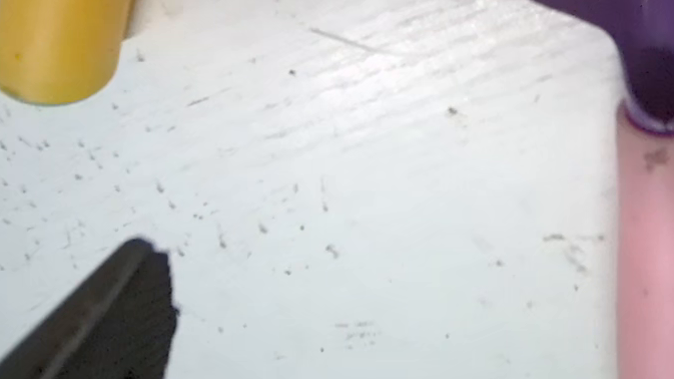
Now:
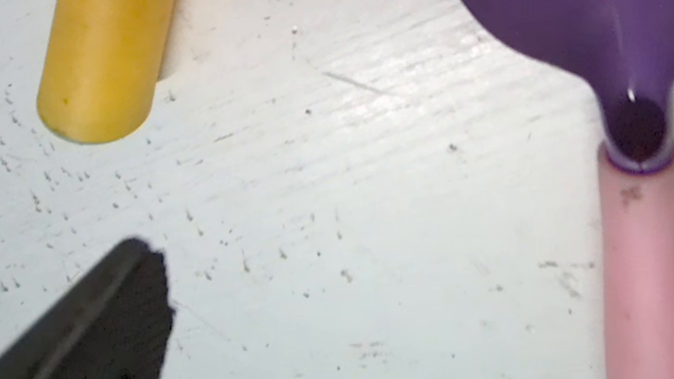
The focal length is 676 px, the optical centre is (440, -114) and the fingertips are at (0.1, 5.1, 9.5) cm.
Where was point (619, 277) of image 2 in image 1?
[637, 248]
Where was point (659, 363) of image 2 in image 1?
out of view
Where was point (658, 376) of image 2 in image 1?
out of view
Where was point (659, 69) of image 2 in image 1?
out of view
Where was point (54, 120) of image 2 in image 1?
[6, 79]
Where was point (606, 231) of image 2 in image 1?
[623, 200]
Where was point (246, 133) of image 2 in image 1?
[223, 97]
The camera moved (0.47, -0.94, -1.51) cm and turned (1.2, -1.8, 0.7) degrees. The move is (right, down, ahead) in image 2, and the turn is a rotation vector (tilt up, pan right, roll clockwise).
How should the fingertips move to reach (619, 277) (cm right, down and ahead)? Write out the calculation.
In image 1: (637, 248)
Lens distortion: small
Corrected for the turn = (637, 248) rotated by (-1.2, 1.8, -0.7) degrees = (667, 268)
Disparity in x = 667 − 619 = 48 px
Pixels from centre = 667 − 440 = 227 px
Depth = (focal length × move right − pixels from centre × move ahead) / disparity = (676 × 0.47 − 227 × (-1.51)) / 48 = (317.72 − (-342.77)) / 48 = 660.49 / 48 = 13.8 cm
Right of the camera ≈ 3.6 cm
Down from the camera ≈ 7.4 cm
From the fingertips = (right, down, depth) − fingertips = (3.6, 7.4, 13.8) − (0.1, 5.1, 9.5) = (3.5, 2.3, 4.3) cm
Between the fingers? no
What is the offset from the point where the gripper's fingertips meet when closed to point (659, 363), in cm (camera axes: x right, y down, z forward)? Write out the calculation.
In image 1: out of view, so can't triangulate
Estimated depth ≈ 14.0 cm
Right of the camera ≈ 4.5 cm
Down from the camera ≈ 9.2 cm
From the fingertips = (right, down, depth) − fingertips = (4.5, 9.2, 14.0) − (0.1, 5.1, 9.5) = (4.4, 4.1, 4.5) cm
Between the fingers? no
